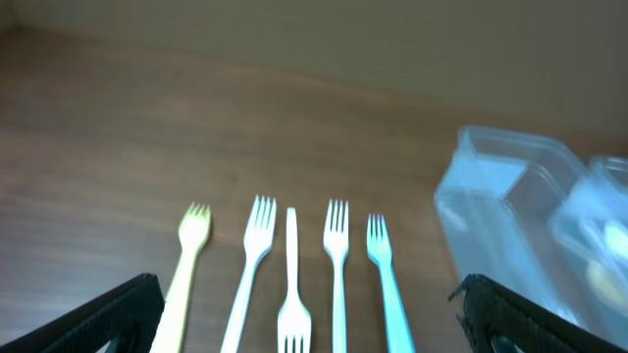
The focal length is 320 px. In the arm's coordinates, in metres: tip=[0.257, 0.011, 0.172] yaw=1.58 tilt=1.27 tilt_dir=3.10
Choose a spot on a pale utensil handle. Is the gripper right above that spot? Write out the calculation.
Pale utensil handle: pixel (171, 328)
Spot straight below the gripper: below the picture
Error right in the picture ≈ -0.082 m
Error up in the picture ≈ 0.051 m
Picture right, in the arm's axes = (cos(yaw), sin(yaw)) = (cos(1.58), sin(1.58)) = (-0.009, 1.000)
Picture up, in the arm's axes = (-sin(yaw), cos(yaw)) = (-1.000, -0.009)
Move = error right × picture right + error up × picture up = -0.082 × (-0.009, 1.000) + 0.051 × (-1.000, -0.009) = (-0.050, -0.082) m
New position = tip + move = (0.257, 0.011) + (-0.050, -0.082) = (0.207, -0.071) m
Length of the move = √((-0.050)² + (-0.082)²) = 0.096 m
Lined up (within 0.02 m)? 0.096 ≥ 0.02, so no
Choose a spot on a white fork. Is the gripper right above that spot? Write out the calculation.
White fork: pixel (337, 224)
Spot straight below the gripper: below the picture
Error right in the picture ≈ 0.056 m
Error up in the picture ≈ 0.175 m
Picture right, in the arm's axes = (cos(yaw), sin(yaw)) = (cos(1.58), sin(1.58)) = (-0.009, 1.000)
Picture up, in the arm's axes = (-sin(yaw), cos(yaw)) = (-1.000, -0.009)
Move = error right × picture right + error up × picture up = 0.056 × (-0.009, 1.000) + 0.175 × (-1.000, -0.009) = (-0.176, 0.054) m
New position = tip + move = (0.257, 0.011) + (-0.176, 0.054) = (0.081, 0.065) m
Length of the move = √((-0.176)² + 0.054²) = 0.184 m
Lined up (within 0.02 m)? 0.184 ≥ 0.02, so no
